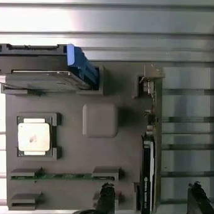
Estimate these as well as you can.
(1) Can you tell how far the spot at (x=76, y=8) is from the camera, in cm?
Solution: 36.1cm, roughly.
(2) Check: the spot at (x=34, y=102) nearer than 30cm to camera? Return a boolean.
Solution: false
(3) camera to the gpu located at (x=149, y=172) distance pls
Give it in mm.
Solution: Close to 265mm.
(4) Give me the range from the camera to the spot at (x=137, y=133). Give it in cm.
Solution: It's roughly 34.3cm from the lens.
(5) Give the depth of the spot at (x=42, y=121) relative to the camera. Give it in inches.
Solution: Roughly 13.5in from the viewpoint.
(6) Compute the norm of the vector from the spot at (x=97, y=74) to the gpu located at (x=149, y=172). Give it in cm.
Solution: roughly 13.2cm
